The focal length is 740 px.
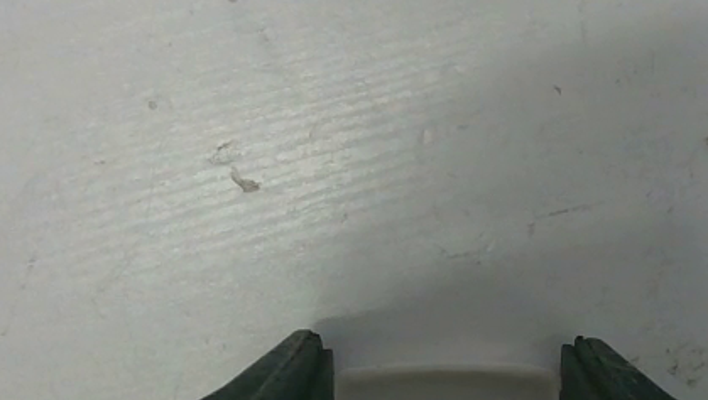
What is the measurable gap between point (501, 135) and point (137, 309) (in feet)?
0.27

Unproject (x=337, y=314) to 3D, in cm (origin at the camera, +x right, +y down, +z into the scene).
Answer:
(-0.3, 2.4, 15.2)

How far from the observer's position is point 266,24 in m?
0.15

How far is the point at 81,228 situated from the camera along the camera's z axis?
0.521ft

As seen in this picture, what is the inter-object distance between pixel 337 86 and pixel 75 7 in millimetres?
54

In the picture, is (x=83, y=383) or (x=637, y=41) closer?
(x=637, y=41)

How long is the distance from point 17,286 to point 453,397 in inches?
3.67

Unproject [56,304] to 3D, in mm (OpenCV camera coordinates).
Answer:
(-61, 22, 161)

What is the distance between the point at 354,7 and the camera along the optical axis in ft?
0.48

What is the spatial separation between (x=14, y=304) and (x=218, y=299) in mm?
43

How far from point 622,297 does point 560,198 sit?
0.02 m

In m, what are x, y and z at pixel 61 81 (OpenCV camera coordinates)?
(-0.057, -0.023, 0.158)

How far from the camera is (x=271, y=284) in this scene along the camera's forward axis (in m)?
0.15

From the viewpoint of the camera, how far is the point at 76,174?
0.16 metres

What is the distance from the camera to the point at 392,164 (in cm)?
14.8

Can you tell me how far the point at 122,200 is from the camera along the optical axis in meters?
0.16

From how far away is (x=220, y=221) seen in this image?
15.4 centimetres

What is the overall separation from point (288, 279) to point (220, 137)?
0.103 feet

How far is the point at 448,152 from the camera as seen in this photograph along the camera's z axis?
14.6 centimetres

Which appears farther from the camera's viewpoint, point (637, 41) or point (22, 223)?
point (22, 223)

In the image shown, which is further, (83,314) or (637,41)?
(83,314)
